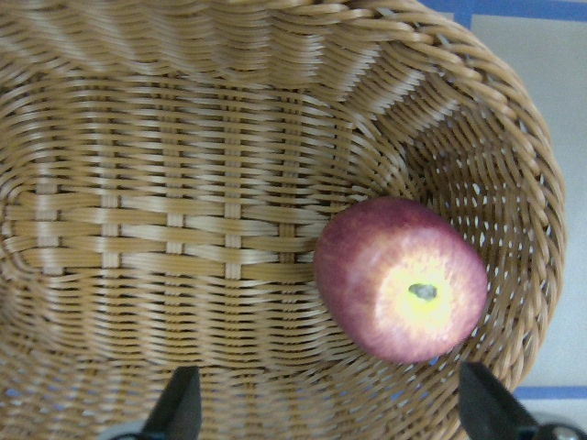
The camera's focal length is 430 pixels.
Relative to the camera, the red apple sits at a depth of 18 cm.
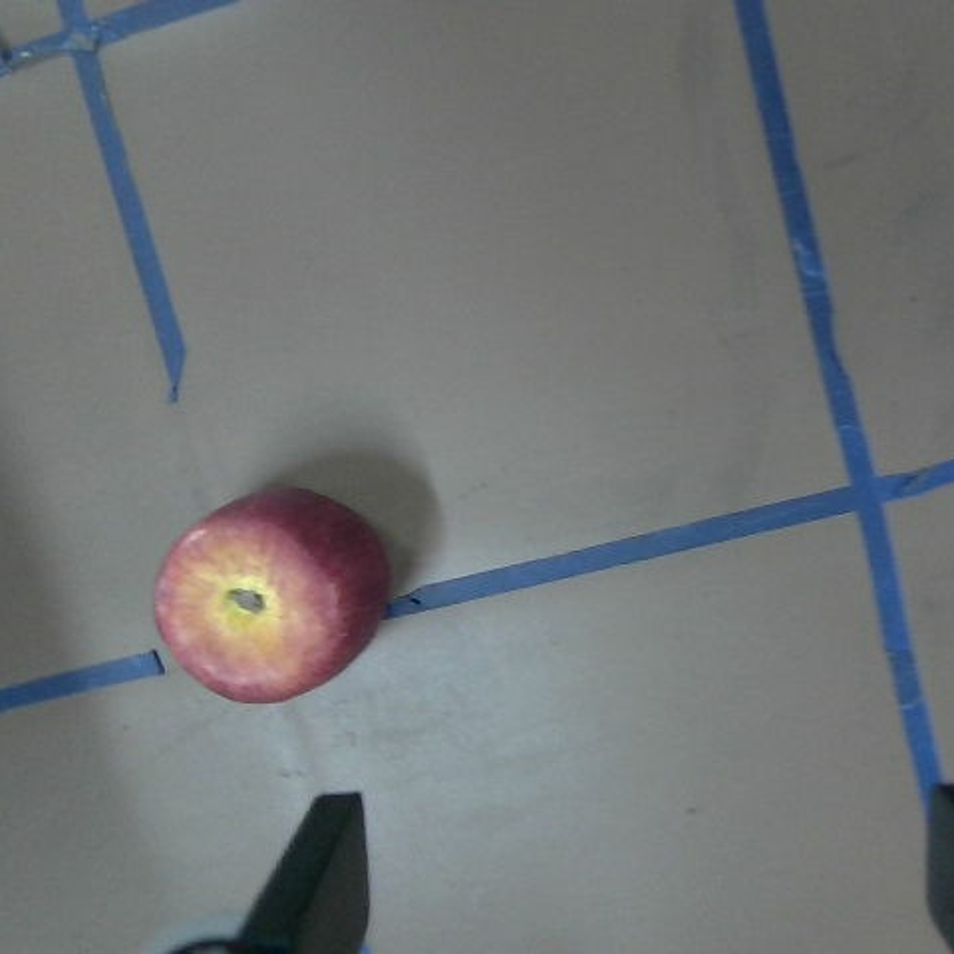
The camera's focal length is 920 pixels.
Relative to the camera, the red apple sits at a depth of 30 cm.
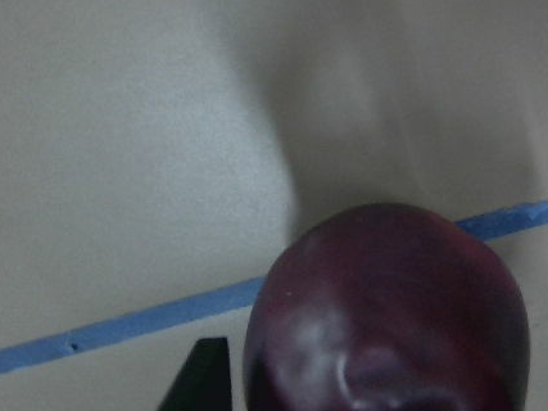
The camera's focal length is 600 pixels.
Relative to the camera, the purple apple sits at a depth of 13 cm.
